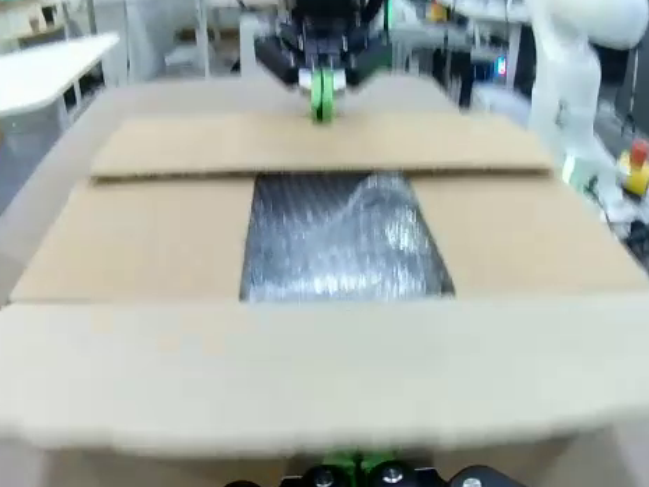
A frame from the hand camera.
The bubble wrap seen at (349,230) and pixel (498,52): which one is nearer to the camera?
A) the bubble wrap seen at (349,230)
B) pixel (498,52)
A
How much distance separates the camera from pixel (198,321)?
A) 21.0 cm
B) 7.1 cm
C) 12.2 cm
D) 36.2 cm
A
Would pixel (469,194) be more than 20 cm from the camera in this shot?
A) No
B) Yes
B
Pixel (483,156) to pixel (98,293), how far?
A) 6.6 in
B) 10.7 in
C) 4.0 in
B
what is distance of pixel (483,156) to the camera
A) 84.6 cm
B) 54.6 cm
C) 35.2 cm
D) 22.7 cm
C
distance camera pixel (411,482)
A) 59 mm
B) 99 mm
B
